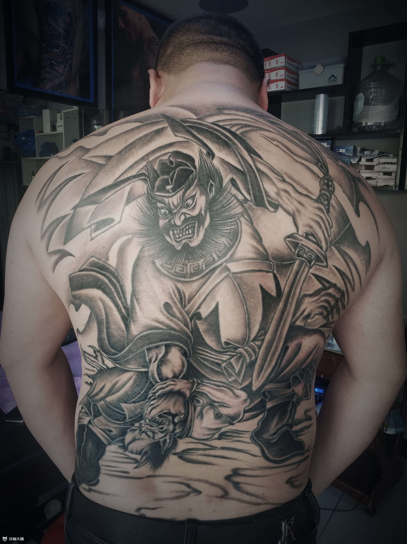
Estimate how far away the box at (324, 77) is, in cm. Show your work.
Edge pixels: (299, 78), (344, 72)
Real span ≈ 22.8 cm
Span in the image = √((344 − 299)² + (78 − 72)²) = 45 px
Focal length ≈ 420 px
Depth = focal length × real span / span in the image = 420 × 22.8 / 45 = 212.8 cm
